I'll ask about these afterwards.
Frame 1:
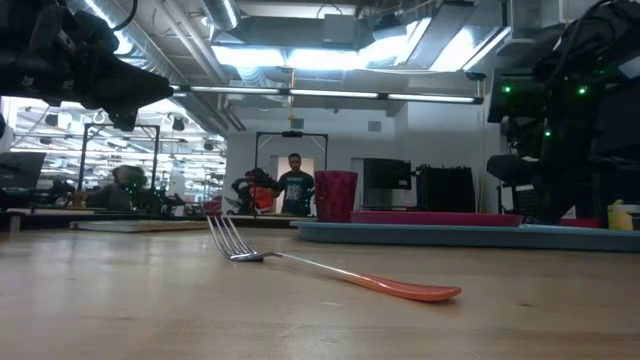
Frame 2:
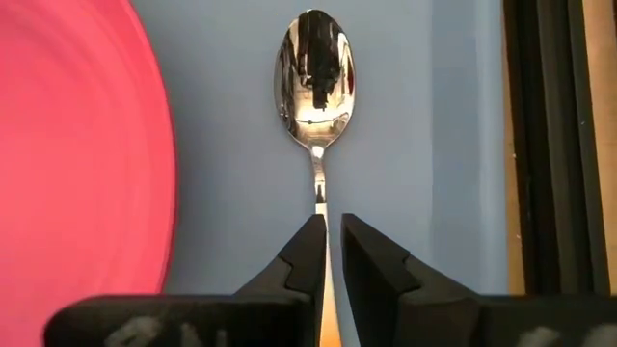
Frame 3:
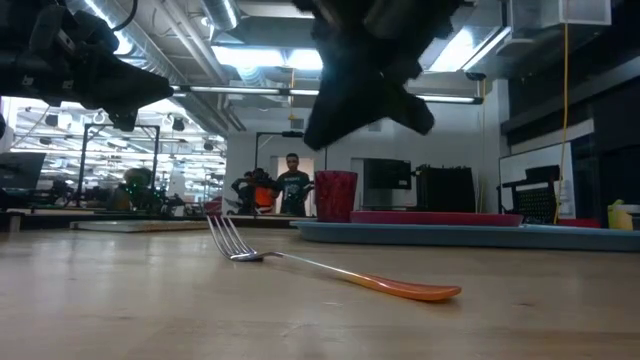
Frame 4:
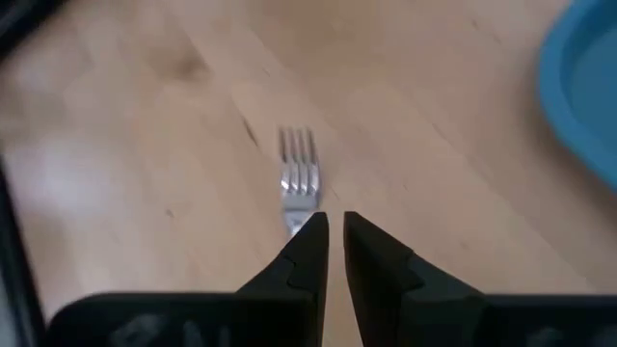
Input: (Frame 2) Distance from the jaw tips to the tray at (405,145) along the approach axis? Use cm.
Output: 3.4 centimeters.
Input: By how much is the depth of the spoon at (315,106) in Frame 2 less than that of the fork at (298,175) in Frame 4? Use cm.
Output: 9.0 centimeters.
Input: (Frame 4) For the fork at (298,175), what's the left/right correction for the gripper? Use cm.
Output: Left 1.7 centimeters.
